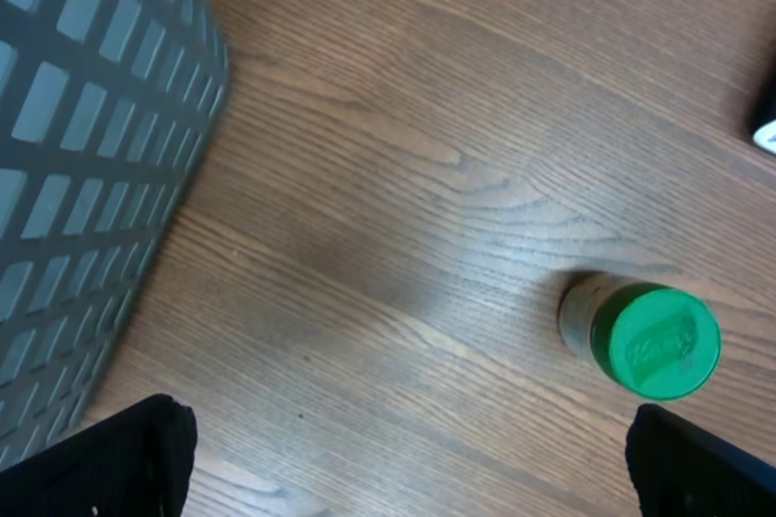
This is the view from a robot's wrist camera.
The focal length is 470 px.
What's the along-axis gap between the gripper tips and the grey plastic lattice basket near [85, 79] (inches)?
4.2 inches.

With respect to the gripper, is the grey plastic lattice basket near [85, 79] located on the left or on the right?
Left.

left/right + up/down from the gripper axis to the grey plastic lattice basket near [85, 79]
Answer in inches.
4.5 inches to the left, 2.3 inches up.

